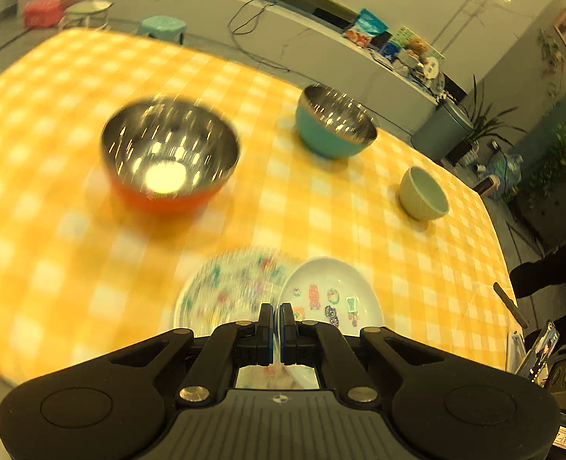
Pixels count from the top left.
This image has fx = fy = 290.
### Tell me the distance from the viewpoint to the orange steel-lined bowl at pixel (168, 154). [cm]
25.1 cm

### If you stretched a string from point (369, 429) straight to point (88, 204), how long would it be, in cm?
28.3 cm

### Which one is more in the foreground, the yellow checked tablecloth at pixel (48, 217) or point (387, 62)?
The yellow checked tablecloth at pixel (48, 217)

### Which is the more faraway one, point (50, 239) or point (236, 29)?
Point (236, 29)

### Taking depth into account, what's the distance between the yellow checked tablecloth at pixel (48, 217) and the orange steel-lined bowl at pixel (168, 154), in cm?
13.5 cm

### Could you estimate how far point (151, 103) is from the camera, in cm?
23.7 cm

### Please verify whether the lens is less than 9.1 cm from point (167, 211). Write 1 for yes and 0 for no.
0

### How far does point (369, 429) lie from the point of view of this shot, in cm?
4.6 cm

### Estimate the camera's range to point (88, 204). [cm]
23.0 cm

